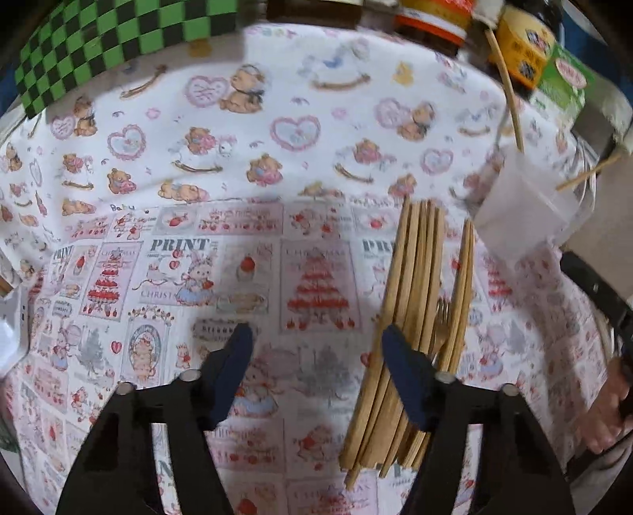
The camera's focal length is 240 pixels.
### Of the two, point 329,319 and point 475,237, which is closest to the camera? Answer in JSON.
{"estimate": "point 329,319"}

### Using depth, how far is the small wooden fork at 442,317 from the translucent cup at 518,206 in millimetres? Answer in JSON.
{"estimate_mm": 128}

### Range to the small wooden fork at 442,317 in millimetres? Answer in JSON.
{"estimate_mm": 156}

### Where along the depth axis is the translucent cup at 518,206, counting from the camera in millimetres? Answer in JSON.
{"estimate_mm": 157}

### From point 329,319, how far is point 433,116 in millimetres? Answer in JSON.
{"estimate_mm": 173}

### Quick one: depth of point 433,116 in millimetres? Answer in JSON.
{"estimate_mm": 149}

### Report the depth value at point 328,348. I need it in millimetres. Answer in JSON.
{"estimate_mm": 143}

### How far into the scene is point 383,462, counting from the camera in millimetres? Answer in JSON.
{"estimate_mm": 104}

